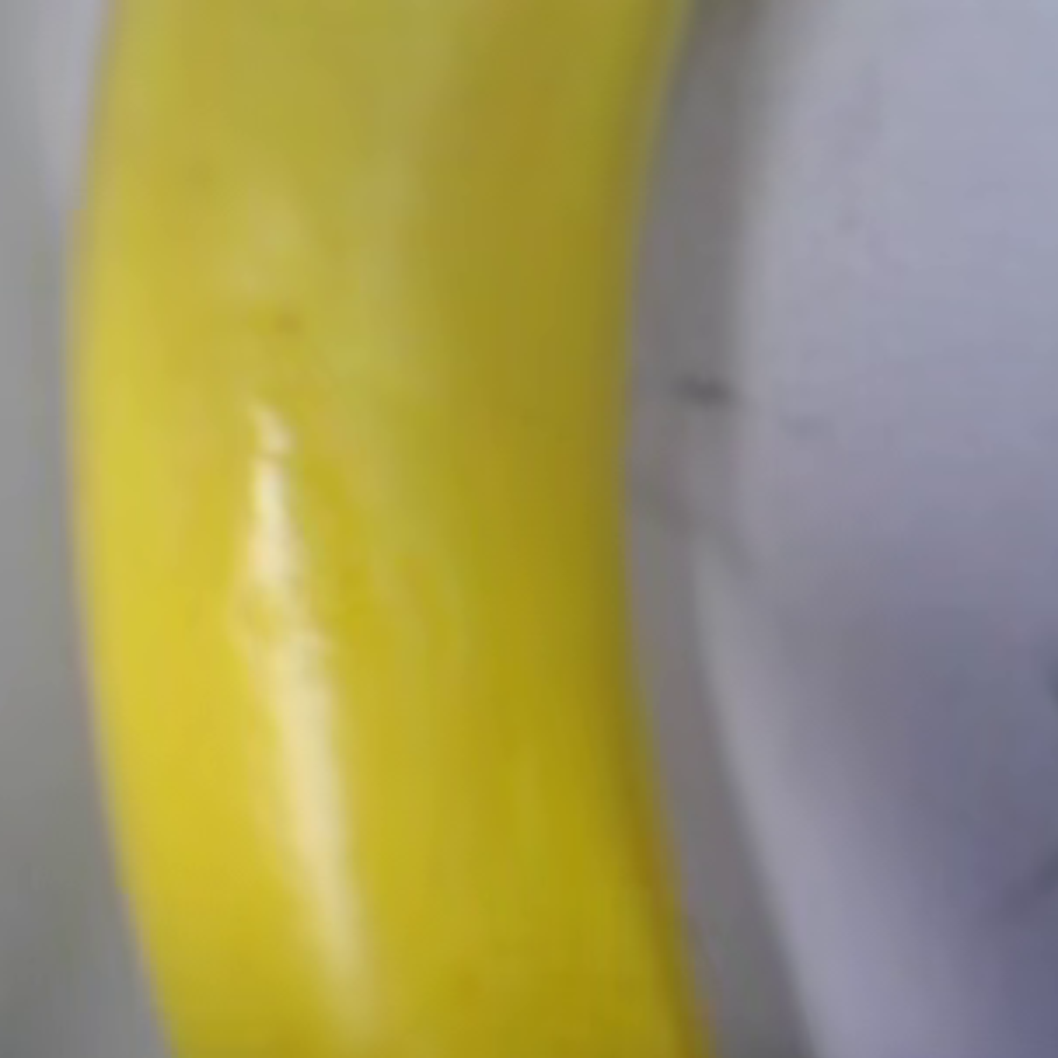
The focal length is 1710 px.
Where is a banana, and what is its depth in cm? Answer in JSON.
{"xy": [413, 766], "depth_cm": 9.9}
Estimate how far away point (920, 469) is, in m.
0.122
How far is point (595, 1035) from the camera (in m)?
0.102
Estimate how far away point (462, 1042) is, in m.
0.100
